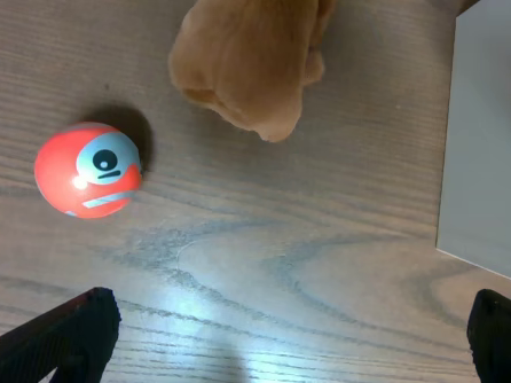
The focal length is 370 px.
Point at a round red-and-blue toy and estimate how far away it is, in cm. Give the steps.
Position in the image: (87, 166)
Opposite edges: (88, 123), (88, 217)
Size in pixels = 217 - 123 = 94 px
Real size: about 5.6 cm
Distance = focal length * real size / size in pixels = 370 * 5.6 / 94 = 22.0 cm
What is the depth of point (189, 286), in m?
0.271
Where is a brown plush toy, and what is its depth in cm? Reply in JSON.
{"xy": [245, 61], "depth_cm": 20.0}
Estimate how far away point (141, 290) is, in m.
0.266
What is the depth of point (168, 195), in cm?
26.7
